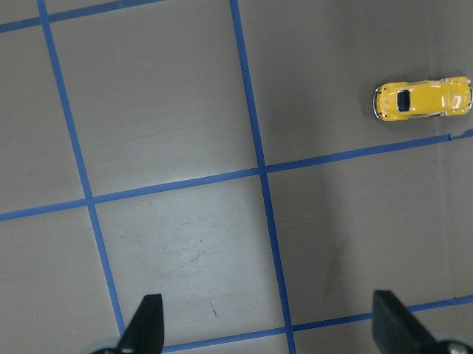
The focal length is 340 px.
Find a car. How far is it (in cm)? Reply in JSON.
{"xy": [397, 101], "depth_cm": 42.5}
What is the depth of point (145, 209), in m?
0.473
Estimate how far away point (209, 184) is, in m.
0.467
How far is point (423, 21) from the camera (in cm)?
43.4
